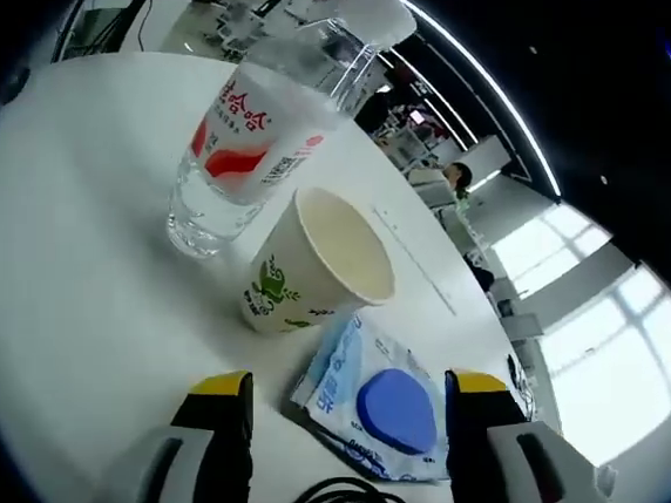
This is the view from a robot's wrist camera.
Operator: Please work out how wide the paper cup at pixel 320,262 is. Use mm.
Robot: about 83 mm
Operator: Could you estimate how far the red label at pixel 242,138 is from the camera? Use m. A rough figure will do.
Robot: about 0.09 m
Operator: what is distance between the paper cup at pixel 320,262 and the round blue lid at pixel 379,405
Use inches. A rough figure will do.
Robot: about 6 in
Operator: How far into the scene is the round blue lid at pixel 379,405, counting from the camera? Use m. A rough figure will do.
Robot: about 0.18 m
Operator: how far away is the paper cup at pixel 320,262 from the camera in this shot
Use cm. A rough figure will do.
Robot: about 10 cm
